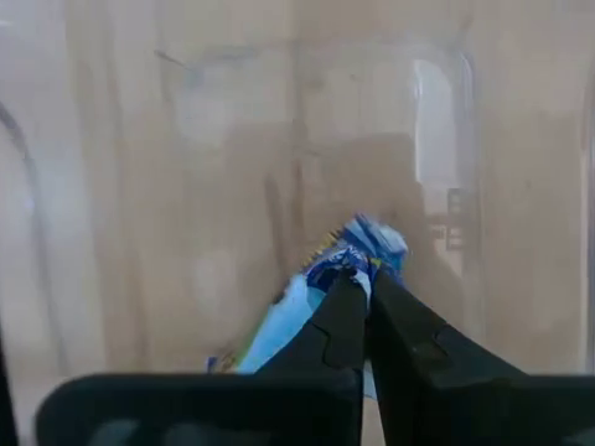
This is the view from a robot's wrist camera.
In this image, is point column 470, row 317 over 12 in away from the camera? nope
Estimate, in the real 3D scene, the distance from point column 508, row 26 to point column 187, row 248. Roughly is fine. The vector from point column 508, row 26 to point column 187, row 248 has a length of 7 in.
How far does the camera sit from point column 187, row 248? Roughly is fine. The camera is separated from point column 187, row 248 by 9 in.
